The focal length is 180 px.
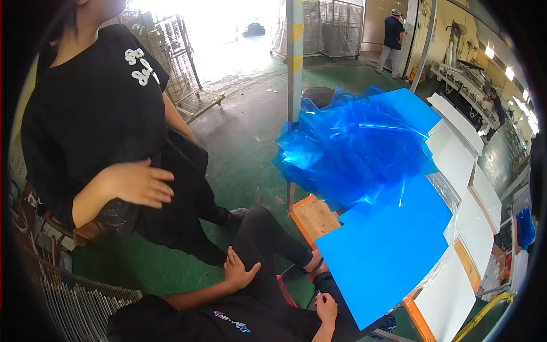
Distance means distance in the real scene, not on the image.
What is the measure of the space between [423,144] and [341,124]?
27.3 centimetres

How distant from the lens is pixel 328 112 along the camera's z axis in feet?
1.605

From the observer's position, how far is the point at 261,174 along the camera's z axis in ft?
4.715

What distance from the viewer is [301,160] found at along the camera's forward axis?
0.439m

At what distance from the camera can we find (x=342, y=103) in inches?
19.05

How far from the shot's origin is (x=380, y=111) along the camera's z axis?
44.0cm

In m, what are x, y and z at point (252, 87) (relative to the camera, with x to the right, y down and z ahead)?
(-0.339, -1.286, 2.291)

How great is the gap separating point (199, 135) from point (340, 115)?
1.717 m

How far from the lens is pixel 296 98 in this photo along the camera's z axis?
443mm

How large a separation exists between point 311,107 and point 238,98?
191.0cm

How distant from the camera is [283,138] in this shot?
0.510 m

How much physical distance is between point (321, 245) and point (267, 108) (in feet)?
6.045

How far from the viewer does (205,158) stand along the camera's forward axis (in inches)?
21.61

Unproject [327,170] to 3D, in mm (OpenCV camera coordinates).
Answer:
(117, -14, 384)

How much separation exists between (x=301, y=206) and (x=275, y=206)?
0.740 feet

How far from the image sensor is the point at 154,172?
0.278m

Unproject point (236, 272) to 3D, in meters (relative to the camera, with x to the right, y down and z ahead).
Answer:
(-0.123, 0.299, 0.472)
